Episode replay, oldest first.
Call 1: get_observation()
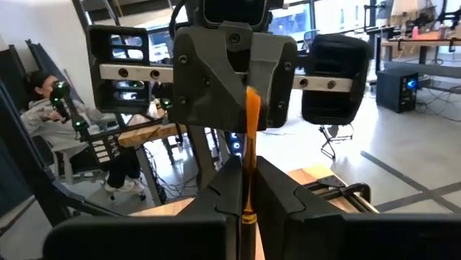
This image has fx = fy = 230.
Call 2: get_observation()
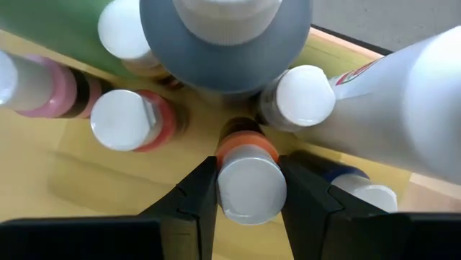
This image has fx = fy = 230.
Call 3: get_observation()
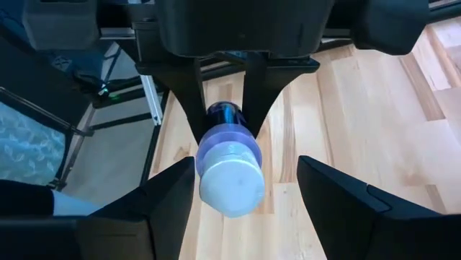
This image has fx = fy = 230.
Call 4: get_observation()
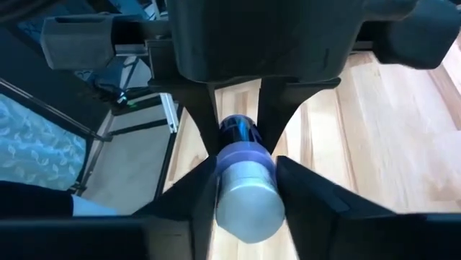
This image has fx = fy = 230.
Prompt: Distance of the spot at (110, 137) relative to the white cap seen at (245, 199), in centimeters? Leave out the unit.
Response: 239.9

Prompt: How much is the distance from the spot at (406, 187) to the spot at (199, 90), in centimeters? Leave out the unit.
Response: 34.3

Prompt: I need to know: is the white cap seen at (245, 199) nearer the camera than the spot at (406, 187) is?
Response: yep

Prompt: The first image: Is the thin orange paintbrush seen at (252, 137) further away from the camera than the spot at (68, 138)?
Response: nope

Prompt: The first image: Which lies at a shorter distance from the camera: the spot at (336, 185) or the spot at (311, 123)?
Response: spot at (311, 123)

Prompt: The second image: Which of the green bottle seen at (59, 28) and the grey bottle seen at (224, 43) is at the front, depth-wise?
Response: grey bottle

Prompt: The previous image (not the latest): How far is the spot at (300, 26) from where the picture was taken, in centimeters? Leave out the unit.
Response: 6.4

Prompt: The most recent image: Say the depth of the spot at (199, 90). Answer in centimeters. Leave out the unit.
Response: 11.5

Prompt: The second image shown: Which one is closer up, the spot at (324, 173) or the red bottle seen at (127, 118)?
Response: red bottle seen at (127, 118)

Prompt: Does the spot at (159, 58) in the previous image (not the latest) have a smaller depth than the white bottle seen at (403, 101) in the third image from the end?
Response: nope

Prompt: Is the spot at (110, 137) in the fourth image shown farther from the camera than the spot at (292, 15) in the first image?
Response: nope

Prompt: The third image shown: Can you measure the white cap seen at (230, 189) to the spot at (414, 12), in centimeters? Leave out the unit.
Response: 11.7

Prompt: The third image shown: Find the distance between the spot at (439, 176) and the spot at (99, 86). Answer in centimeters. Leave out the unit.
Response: 78.7

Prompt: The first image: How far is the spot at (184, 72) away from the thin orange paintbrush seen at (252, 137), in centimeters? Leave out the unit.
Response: 6.9

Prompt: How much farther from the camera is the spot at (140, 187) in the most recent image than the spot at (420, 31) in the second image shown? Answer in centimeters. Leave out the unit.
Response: 70.9

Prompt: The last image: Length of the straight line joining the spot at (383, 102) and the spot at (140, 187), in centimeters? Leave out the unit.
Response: 167.0

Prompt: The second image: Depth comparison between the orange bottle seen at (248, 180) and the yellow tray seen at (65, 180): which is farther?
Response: yellow tray

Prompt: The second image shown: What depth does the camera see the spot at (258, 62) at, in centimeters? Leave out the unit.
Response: 6.6

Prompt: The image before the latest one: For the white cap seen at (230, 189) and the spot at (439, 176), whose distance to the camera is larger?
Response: spot at (439, 176)

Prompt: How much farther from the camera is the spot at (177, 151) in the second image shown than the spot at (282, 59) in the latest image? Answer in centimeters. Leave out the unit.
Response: 14.0

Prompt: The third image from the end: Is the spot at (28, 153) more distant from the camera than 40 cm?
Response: nope

